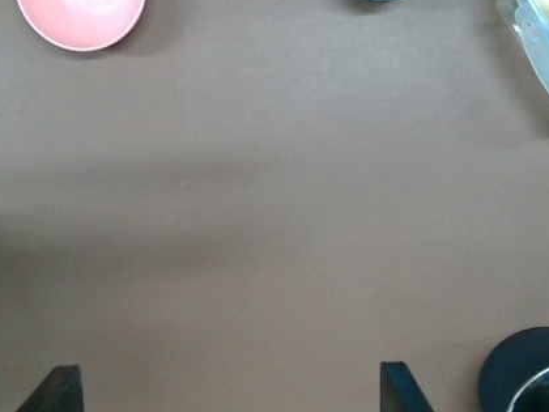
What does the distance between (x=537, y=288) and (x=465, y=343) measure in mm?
109

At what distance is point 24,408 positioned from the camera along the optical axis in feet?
0.406

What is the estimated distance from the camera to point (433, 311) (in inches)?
24.48

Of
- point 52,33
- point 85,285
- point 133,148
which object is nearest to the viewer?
point 52,33

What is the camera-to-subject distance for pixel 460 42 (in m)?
0.551

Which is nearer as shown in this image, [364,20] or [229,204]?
[364,20]

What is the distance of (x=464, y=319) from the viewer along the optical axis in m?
0.625

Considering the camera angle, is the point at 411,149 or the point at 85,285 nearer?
the point at 411,149

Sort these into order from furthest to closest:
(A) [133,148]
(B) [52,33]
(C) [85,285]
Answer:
(C) [85,285] > (A) [133,148] > (B) [52,33]

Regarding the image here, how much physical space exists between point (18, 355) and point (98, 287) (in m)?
0.142

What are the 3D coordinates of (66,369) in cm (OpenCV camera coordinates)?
(-6.0, 4.7, 14.5)

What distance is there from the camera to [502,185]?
0.587 m

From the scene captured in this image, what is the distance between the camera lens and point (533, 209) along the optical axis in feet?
1.947

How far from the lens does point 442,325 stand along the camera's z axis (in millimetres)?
626

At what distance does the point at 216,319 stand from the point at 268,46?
330 mm

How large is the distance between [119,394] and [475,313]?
455mm

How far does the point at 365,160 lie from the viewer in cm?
58.0

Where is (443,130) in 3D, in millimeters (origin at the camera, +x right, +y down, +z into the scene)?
(192, -86, 573)

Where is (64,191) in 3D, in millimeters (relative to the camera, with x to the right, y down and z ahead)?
(-246, -17, 589)

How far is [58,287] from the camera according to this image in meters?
0.616

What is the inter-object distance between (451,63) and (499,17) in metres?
0.070

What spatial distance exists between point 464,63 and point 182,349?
1.556 ft

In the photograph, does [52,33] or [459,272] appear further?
[459,272]
